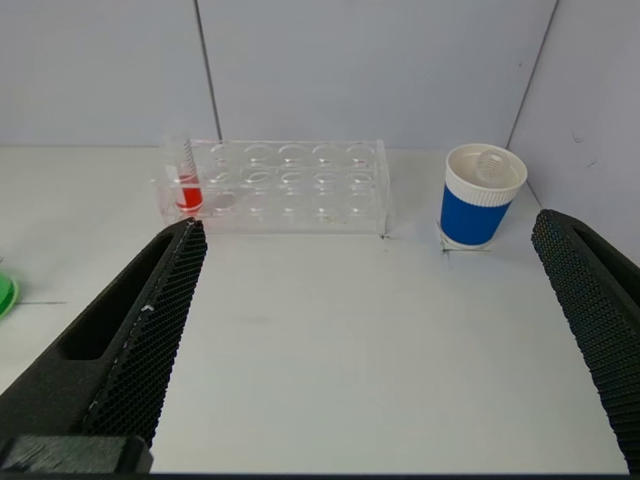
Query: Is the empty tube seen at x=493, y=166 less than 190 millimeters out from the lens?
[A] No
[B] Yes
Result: A
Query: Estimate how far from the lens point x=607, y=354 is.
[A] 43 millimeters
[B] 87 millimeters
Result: B
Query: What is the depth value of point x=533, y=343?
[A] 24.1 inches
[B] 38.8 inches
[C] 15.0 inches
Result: C
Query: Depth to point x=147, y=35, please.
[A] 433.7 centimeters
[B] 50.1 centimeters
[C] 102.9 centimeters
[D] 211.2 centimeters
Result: B
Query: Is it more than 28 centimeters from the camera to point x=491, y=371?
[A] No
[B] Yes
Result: B
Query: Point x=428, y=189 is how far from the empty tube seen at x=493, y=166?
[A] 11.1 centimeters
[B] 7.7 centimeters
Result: A
